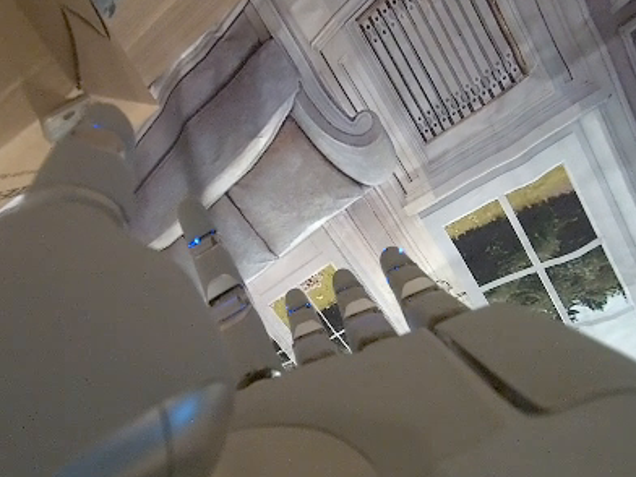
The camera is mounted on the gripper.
### Pixel (287, 271) closer than pixel (557, 60)? Return JSON.
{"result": false}

### Pixel (270, 98) closer than pixel (62, 70)? Return JSON.
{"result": false}

### Pixel (339, 245) closer than pixel (57, 30)? Return JSON.
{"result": false}

### What is the distance between the camera and pixel (299, 47)? Report lengths in inches. Return JSON.
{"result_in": 21.3}

### What's the as-the-crow-flies distance from pixel (57, 30) to pixel (557, 60)? Report lengths in inches. Return JSON.
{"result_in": 22.1}

